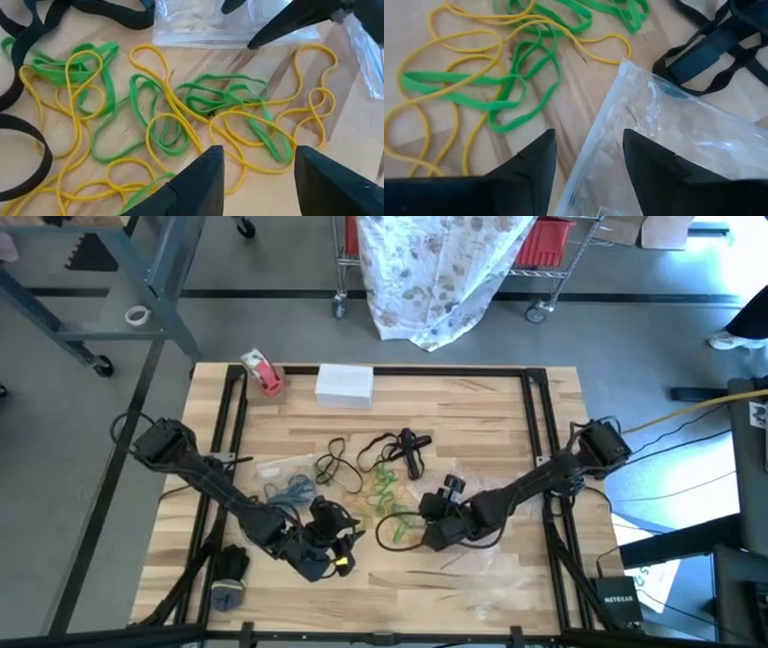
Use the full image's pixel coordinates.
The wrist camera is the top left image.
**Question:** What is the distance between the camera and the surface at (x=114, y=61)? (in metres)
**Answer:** approximately 0.278 m

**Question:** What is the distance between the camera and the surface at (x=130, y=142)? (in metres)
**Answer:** approximately 0.235 m

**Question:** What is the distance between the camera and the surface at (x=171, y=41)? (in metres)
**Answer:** approximately 0.298 m

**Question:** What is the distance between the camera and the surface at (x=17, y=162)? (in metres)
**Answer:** approximately 0.219 m

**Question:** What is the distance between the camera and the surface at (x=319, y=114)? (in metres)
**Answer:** approximately 0.265 m

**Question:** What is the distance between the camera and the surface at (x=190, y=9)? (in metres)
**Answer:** approximately 0.328 m

